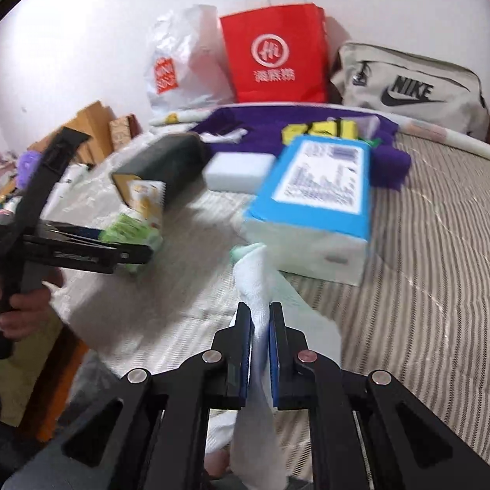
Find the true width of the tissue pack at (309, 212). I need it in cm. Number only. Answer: 8.4
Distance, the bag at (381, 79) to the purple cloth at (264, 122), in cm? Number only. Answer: 26.9
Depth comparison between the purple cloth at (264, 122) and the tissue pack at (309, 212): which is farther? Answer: purple cloth
